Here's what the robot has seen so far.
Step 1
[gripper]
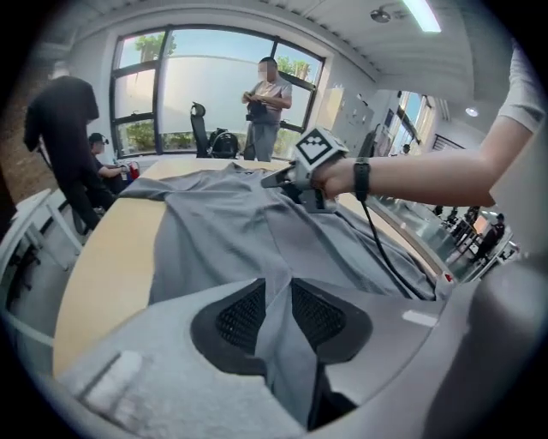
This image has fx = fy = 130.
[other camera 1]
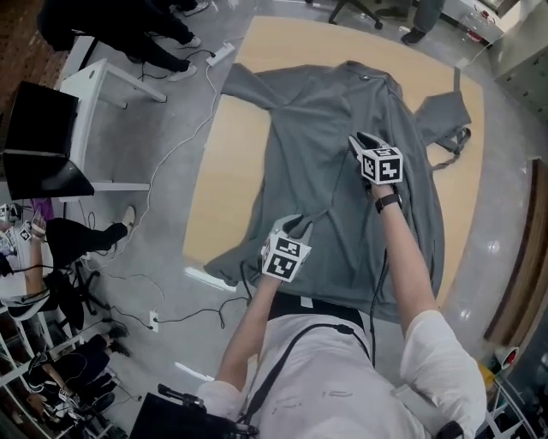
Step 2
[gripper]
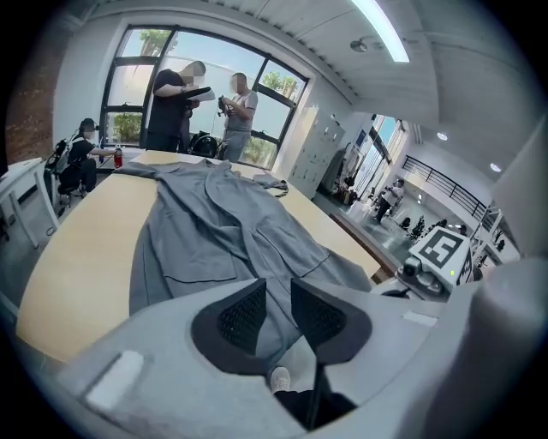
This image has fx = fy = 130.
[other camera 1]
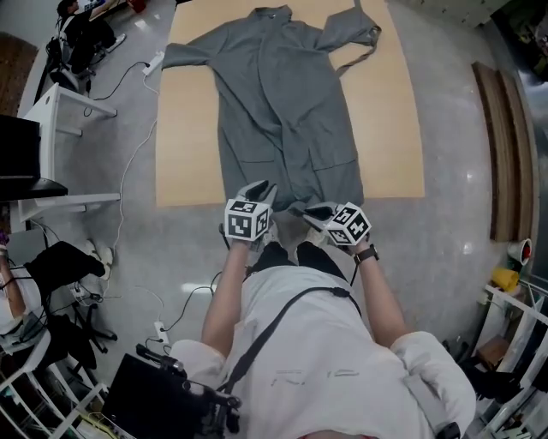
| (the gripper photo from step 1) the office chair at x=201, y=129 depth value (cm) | 120.4 |
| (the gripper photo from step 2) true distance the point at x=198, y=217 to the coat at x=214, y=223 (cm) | 3.7 |
